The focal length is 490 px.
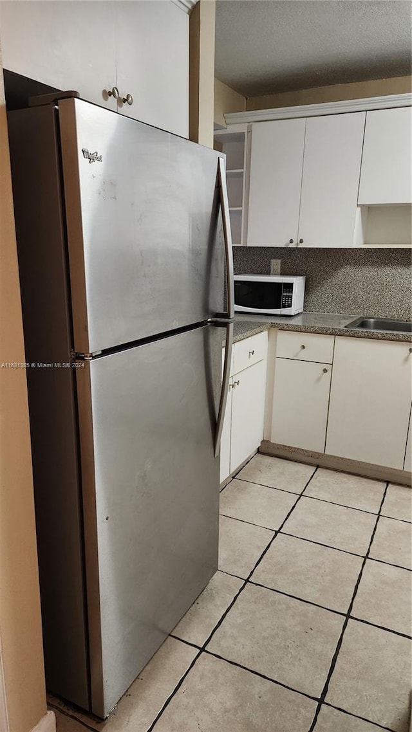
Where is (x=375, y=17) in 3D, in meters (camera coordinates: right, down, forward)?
(0.78, -1.60, 2.25)

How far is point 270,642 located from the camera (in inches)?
70.0

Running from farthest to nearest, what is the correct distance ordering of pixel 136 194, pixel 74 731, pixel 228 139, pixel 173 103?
1. pixel 228 139
2. pixel 173 103
3. pixel 74 731
4. pixel 136 194

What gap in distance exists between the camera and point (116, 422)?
4.11ft

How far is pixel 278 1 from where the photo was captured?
2.12 m

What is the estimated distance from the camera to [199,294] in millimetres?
1578

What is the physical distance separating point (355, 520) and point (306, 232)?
68.1 inches

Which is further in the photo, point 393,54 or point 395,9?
point 393,54

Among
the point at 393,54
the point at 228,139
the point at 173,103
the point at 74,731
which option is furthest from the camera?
the point at 228,139

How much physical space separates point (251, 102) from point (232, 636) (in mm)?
3267

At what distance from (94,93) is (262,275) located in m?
2.12

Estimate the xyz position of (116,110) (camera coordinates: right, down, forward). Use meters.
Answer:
(-0.26, -0.75, 1.44)

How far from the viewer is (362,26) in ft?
7.63

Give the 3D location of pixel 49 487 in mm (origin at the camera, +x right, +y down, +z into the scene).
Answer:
(-410, 317, 1282)

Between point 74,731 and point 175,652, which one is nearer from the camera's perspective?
point 74,731

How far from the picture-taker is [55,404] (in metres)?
1.20

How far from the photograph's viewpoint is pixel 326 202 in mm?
2984

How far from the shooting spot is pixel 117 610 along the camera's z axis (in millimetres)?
1374

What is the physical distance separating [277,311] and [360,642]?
6.35 ft

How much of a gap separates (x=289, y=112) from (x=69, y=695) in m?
3.08

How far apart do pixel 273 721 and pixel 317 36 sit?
2898mm

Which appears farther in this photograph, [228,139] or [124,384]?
[228,139]

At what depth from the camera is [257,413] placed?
3.08 metres
